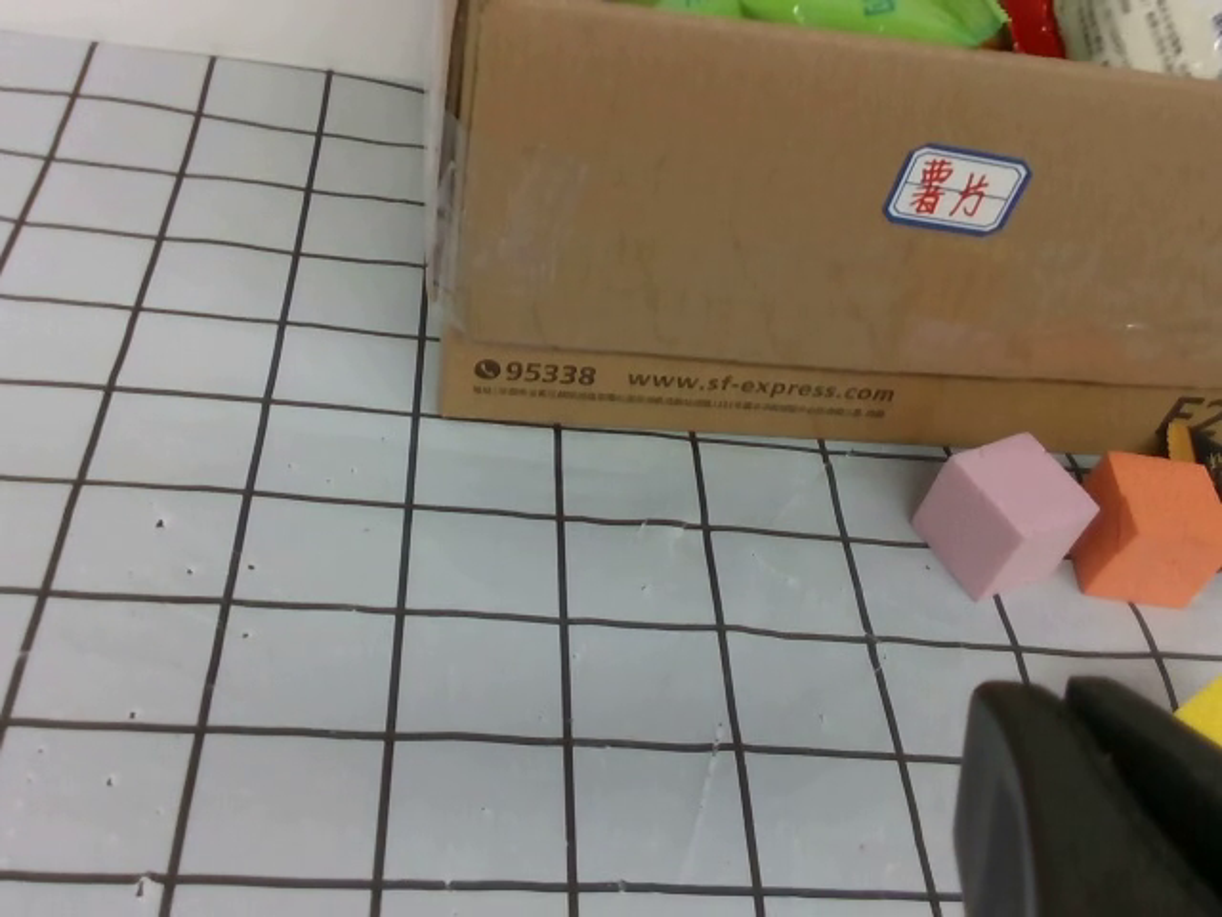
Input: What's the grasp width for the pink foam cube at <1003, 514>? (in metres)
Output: 0.049 metres.
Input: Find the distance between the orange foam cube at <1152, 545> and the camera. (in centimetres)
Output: 37.5 centimetres.
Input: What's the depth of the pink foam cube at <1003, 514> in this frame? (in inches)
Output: 14.3 inches.
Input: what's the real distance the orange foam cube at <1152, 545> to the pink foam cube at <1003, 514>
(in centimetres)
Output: 5.4 centimetres.
